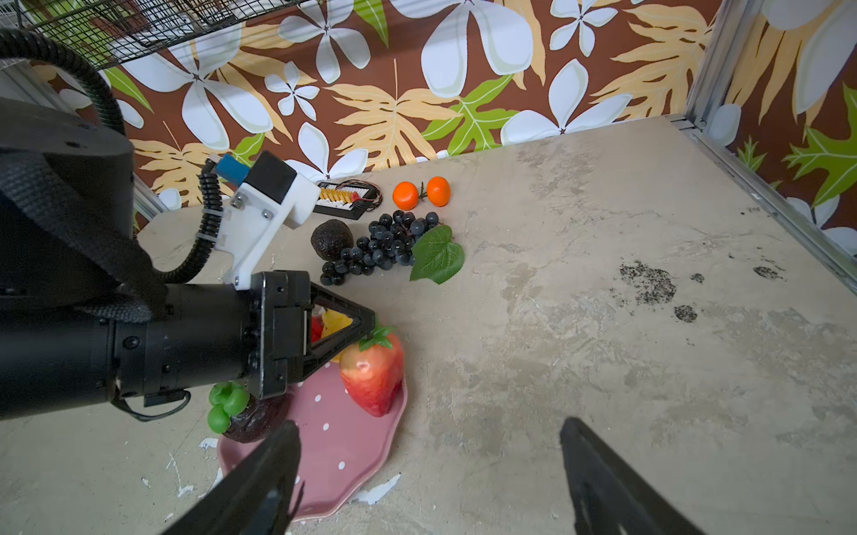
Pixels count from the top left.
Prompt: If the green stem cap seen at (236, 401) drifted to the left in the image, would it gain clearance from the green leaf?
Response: Yes.

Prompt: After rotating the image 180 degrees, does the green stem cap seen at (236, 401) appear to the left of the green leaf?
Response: No.

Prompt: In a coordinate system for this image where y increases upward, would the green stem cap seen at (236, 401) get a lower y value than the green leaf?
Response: Yes.

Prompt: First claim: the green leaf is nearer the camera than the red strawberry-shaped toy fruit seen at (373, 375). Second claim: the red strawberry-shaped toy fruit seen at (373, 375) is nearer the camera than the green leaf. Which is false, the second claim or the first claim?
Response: The first claim.

